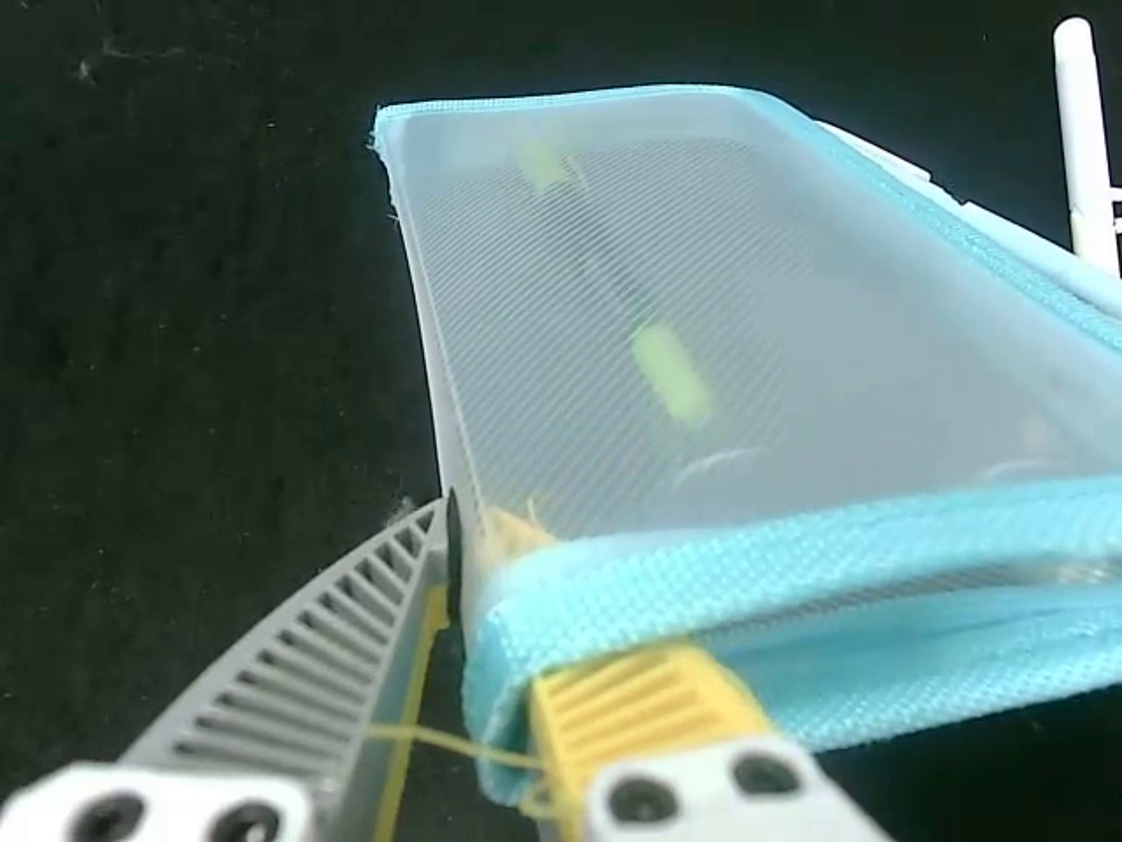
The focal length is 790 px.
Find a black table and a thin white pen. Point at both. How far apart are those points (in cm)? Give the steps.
Black table: at (195, 351), depth: about 25.2 cm
Thin white pen: at (1087, 142), depth: about 27.4 cm
Gap in the image plane: about 30.6 cm
Depth gap = 27.4 - 25.2 = 2.2 cm
Total distance = sqrt(gap in the image plane^2 + depth gap^2) = sqrt(30.6^2 + 2.2^2) = 30.7 cm
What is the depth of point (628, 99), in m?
0.264
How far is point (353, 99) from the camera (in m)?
0.274
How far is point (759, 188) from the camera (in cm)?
25.5
